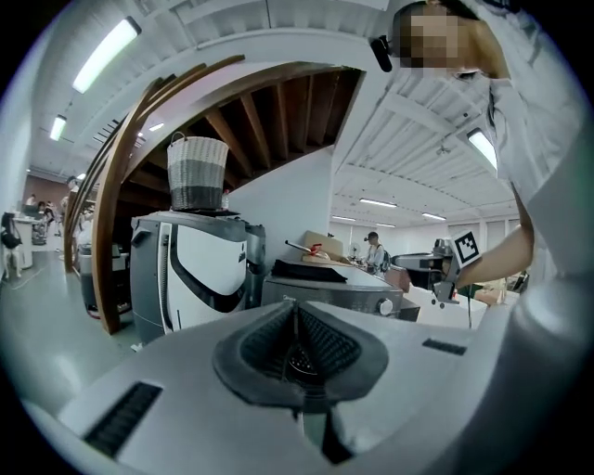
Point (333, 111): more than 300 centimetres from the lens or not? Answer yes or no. No
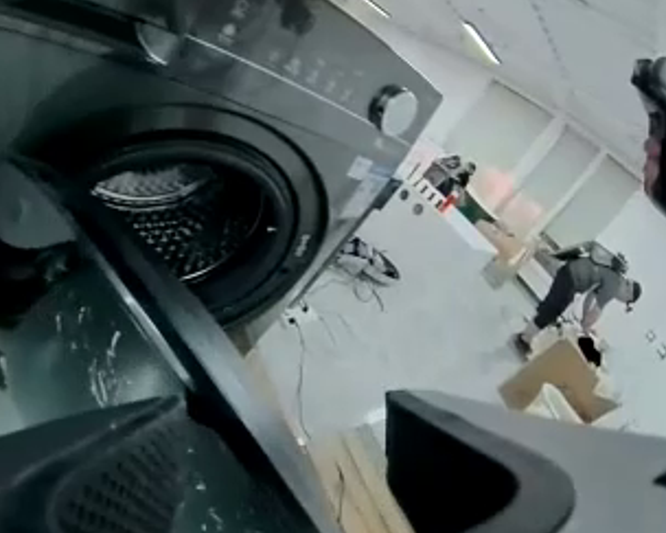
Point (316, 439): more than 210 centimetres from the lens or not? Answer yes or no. No
